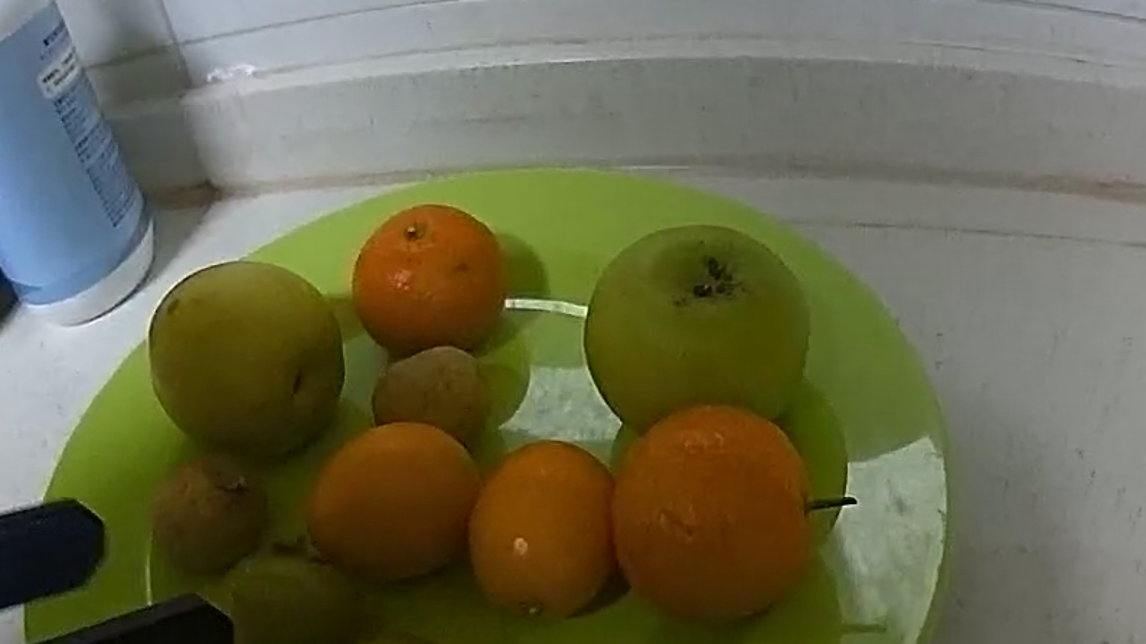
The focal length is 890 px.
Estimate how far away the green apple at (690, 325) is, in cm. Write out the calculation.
Real size ≈ 4.8 cm
Edge pixels: (583, 336), (808, 314)
Size in pixels = √((808 − 583)² + (336 − 314)²) = 226 px
Distance = focal length × real size / size in pixels = 890 × 4.8 / 226 = 18.9 cm
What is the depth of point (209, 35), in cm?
28.7
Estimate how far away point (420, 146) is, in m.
0.300
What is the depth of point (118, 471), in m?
0.210
